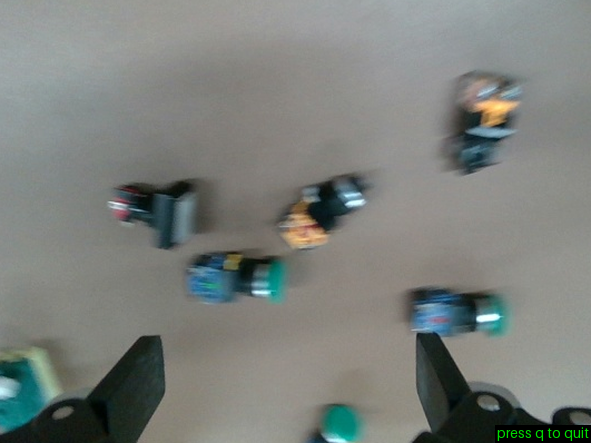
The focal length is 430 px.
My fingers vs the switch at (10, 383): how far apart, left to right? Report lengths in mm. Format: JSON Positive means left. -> {"left_mm": 266}
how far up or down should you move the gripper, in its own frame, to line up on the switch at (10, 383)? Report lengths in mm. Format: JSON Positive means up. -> {"up_mm": -145}
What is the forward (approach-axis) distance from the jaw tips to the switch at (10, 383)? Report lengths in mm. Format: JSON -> {"value_mm": 209}
